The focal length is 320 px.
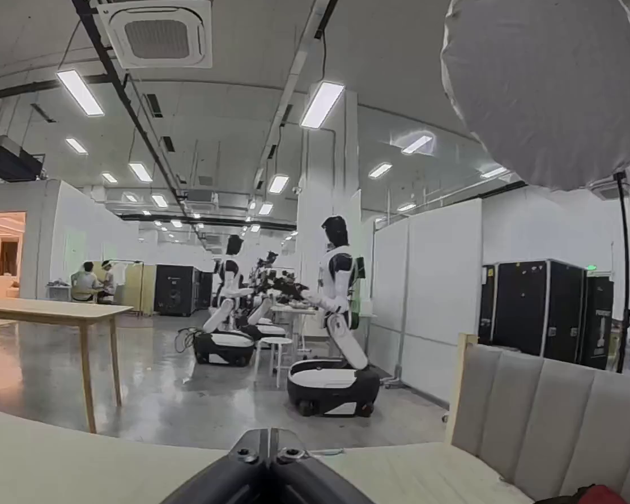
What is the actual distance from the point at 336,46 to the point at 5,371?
21.527 ft

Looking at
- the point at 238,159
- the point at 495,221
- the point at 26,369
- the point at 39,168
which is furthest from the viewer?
the point at 238,159

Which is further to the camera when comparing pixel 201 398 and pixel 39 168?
pixel 39 168

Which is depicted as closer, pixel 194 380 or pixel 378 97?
pixel 194 380

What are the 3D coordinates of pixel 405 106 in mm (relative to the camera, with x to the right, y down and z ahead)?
(2065, -3239, 6630)

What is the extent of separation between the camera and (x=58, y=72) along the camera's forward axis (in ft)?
8.844

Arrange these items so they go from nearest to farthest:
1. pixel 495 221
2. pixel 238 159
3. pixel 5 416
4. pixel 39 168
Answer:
pixel 5 416 → pixel 39 168 → pixel 495 221 → pixel 238 159

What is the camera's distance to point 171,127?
7.469 m

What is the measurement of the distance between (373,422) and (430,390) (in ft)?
2.719

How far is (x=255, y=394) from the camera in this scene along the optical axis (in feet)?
8.549

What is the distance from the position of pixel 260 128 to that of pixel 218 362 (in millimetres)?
6073

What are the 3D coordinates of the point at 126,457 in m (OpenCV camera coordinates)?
(-0.494, 0.539, 0.630)

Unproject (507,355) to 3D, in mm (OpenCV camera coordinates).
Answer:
(554, 269, 781)

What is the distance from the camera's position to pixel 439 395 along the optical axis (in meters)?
2.565

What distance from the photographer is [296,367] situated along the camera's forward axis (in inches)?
97.25

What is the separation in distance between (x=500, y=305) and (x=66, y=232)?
828.8 cm

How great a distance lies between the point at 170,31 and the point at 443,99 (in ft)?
18.451

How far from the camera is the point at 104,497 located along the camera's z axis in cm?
43.8

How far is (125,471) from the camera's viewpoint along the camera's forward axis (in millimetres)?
558

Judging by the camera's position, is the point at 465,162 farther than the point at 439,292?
Yes

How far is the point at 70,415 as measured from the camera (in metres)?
1.541

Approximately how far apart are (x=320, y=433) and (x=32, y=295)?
6758 millimetres

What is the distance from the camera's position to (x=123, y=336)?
4536mm
